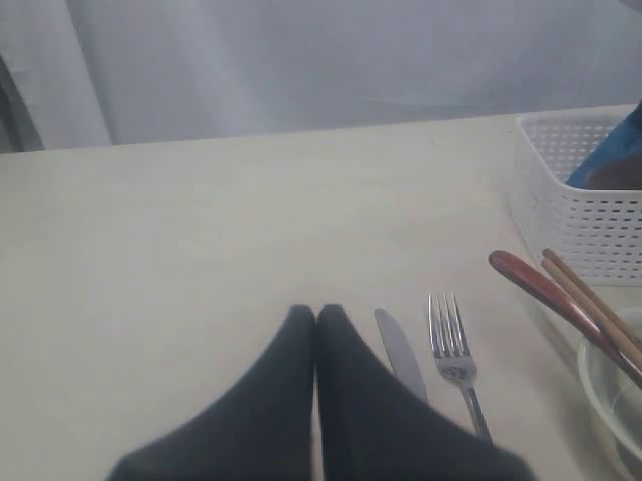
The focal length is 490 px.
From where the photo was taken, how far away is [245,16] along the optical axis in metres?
0.710

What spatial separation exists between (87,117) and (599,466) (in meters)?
0.782

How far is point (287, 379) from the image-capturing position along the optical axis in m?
0.079

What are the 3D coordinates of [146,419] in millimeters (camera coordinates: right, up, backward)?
(-109, -127, -315)

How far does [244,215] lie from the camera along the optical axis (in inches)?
20.46

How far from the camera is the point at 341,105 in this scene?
0.810m

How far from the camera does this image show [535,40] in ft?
2.620

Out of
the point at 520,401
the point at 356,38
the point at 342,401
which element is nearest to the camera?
the point at 342,401

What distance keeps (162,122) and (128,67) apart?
94mm

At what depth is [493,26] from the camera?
776mm

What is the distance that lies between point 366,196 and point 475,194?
0.385ft

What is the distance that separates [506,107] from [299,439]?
2.911 feet

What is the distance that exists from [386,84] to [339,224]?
0.388 m

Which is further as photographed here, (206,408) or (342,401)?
(206,408)

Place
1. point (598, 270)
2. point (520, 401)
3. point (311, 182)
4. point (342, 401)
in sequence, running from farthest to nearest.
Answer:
1. point (311, 182)
2. point (598, 270)
3. point (520, 401)
4. point (342, 401)

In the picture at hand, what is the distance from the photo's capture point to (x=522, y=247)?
1.481 feet

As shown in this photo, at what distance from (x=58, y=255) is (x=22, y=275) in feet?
0.114

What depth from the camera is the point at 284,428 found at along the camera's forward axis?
0.210 feet

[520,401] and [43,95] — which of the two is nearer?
[520,401]

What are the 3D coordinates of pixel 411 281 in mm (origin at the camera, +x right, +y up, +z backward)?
(78, -53, -417)

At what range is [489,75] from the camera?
821 millimetres

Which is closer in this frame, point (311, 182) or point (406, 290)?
point (406, 290)

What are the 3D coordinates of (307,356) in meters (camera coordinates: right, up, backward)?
(-0.002, -0.025, -0.088)
